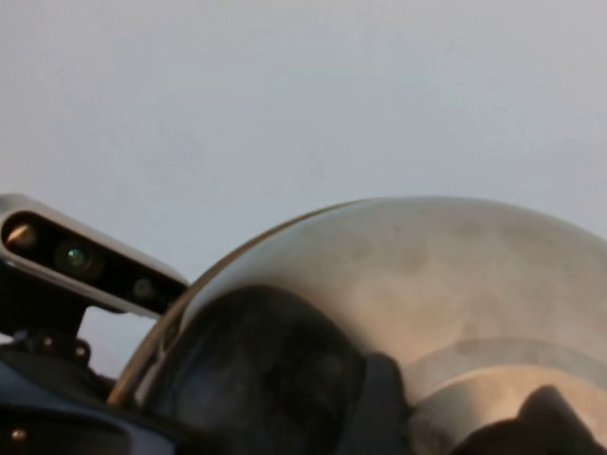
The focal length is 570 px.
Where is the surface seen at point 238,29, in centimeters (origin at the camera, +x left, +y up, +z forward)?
(5.8, 19.5, 53.5)

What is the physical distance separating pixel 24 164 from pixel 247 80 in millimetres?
360

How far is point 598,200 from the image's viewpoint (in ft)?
1.537

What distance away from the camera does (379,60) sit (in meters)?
0.496

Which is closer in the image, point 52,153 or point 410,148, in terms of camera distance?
point 410,148

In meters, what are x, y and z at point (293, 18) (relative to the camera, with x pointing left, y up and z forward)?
(0.007, 0.196, 0.511)

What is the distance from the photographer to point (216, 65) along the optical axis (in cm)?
56.3

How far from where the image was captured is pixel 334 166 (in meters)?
0.557

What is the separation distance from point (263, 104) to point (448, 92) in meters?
0.177

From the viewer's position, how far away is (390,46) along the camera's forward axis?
1.602 ft

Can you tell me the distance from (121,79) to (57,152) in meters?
0.152

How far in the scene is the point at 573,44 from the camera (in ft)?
1.428

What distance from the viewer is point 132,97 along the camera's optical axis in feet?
2.054

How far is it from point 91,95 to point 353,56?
1.030 feet

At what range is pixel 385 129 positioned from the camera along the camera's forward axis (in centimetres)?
51.9

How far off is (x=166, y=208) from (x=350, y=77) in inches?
11.16

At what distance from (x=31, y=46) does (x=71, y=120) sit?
0.291 ft

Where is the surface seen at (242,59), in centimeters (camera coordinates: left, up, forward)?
(5.6, 17.1, 54.6)

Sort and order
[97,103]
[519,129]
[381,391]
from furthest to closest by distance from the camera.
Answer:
[97,103] → [519,129] → [381,391]

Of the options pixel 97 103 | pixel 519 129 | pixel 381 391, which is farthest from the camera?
pixel 97 103

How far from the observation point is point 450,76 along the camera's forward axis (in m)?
0.477
